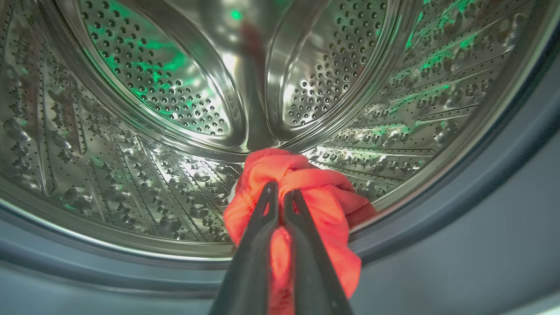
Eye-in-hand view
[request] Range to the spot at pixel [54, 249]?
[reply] ~0.145 metres
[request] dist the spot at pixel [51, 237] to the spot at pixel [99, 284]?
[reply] ~0.048 metres
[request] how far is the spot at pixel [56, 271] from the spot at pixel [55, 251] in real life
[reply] ~0.014 metres
